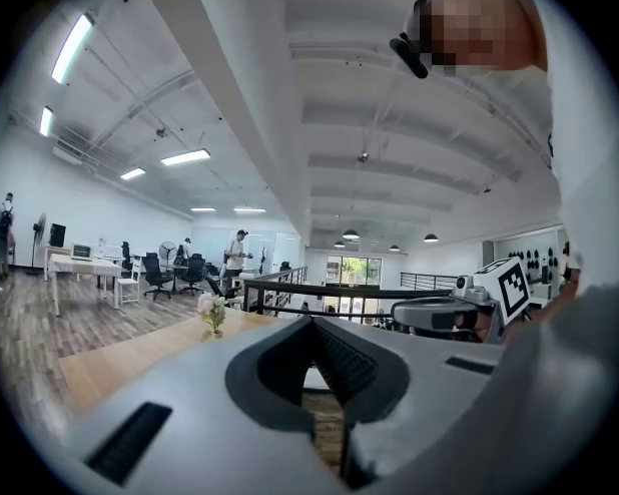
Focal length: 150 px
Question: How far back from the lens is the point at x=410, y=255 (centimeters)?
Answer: Estimated at 598 cm.

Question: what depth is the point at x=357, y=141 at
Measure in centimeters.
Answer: Its depth is about 255 cm.

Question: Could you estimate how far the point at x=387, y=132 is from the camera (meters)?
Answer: Approximately 2.02 m.

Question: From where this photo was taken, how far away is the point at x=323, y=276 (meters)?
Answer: Estimated at 5.52 m.

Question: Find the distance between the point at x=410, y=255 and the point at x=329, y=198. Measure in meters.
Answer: The distance is about 4.39 m.

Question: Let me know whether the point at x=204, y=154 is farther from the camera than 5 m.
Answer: no

